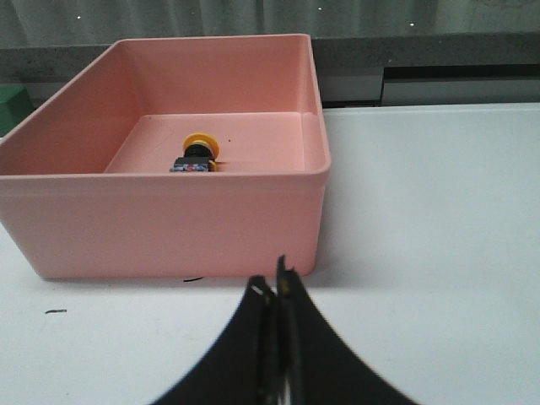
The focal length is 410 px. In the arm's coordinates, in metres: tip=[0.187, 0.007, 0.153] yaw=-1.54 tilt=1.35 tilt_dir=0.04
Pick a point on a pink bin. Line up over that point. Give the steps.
Pink bin: at (169, 215)
Spot straight below the gripper: below the picture
Error right in the picture: about -0.075 m
Error up in the picture: about 0.148 m
Picture right, in the arm's axes = (cos(yaw), sin(yaw)) = (cos(-1.54), sin(-1.54)) = (0.031, -1.000)
Picture up, in the arm's axes = (-sin(yaw), cos(yaw)) = (1.000, 0.031)
Move = error right * picture right + error up * picture up = -0.075 * (0.031, -1.000) + 0.148 * (1.000, 0.031) = (0.146, 0.080) m
Target = tip + move = (0.187, 0.007) + (0.146, 0.080) = (0.333, 0.087) m
Distance to move = sqrt(0.146^2 + 0.080^2) = 0.166 m
Lined up to begin with (within 0.02 m)? 0.166 >= 0.02, so no
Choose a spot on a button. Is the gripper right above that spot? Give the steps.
Button: at (196, 155)
Spot straight below the gripper: below the picture
Error right in the picture: about -0.084 m
Error up in the picture: about 0.294 m
Picture right, in the arm's axes = (cos(yaw), sin(yaw)) = (cos(-1.54), sin(-1.54)) = (0.031, -1.000)
Picture up, in the arm's axes = (-sin(yaw), cos(yaw)) = (1.000, 0.031)
Move = error right * picture right + error up * picture up = -0.084 * (0.031, -1.000) + 0.294 * (1.000, 0.031) = (0.291, 0.093) m
Target = tip + move = (0.187, 0.007) + (0.291, 0.093) = (0.478, 0.100) m
Distance to move = sqrt(0.291^2 + 0.093^2) = 0.305 m
Lined up (within 0.02 m)? 0.305 >= 0.02, so no
